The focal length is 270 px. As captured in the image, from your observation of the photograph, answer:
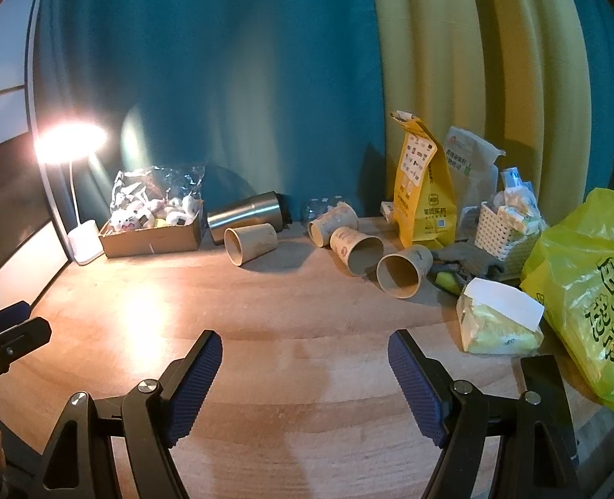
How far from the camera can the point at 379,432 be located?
221mm

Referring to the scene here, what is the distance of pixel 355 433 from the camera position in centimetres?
22.3

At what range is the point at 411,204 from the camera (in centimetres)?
44.6

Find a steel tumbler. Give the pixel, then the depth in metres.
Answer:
[246, 214], 0.536 metres

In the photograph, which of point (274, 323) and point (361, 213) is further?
point (361, 213)

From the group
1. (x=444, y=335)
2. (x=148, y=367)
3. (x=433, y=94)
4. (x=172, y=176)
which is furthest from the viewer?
(x=172, y=176)

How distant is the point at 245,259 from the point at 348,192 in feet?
1.00

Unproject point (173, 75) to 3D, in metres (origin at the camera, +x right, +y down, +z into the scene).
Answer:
(-0.284, -0.378, 0.427)

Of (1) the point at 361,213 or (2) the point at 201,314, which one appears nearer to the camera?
(2) the point at 201,314

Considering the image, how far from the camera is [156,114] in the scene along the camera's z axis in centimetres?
46.7

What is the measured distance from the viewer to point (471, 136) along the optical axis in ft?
1.37

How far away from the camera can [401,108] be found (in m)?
0.52

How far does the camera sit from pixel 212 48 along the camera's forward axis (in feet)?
1.35

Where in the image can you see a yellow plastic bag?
[598,292]

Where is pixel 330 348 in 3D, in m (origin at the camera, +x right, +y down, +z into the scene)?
(0.030, 0.126, 0.324)

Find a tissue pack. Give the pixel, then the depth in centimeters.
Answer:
(499,320), 26.3 centimeters

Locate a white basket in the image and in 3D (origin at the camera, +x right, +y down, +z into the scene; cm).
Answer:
(503, 234), at (32.8, -2.9, 35.3)

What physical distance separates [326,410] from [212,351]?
207mm

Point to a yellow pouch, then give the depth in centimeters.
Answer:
(423, 194), 41.9 centimeters

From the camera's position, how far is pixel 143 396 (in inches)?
2.45

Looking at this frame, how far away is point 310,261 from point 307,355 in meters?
0.21

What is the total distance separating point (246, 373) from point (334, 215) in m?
0.34
